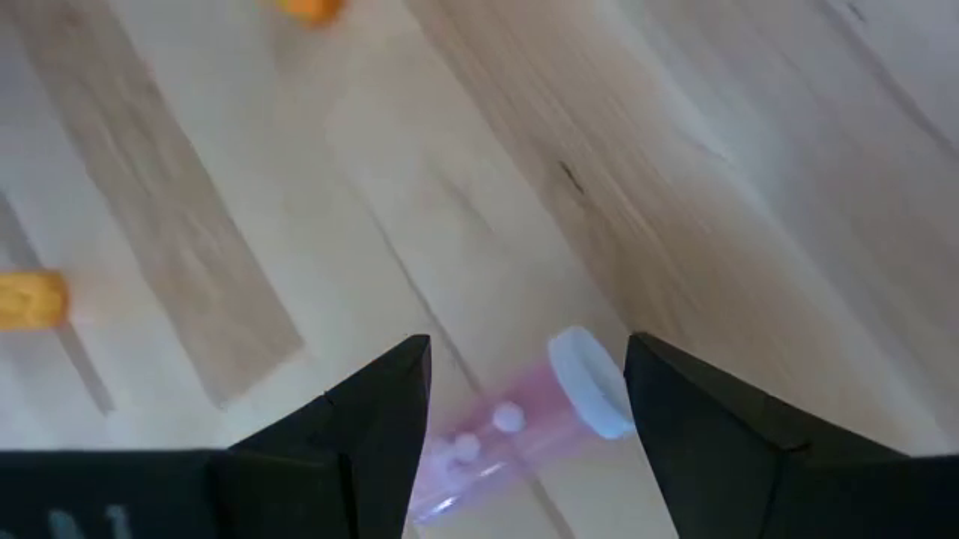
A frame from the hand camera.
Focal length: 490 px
TCP lateral offset to the pink bottle at (564, 404): Right: 10 mm.
TCP lateral offset to the orange bottle at (35, 297): Left: 181 mm.
TCP lateral offset to the white cap at (585, 366): Right: 14 mm.
up-down alignment to the pink bottle at (564, 404), tool frame: Down: 23 mm.
the white cap at (585, 366) depth estimate: 122 mm.
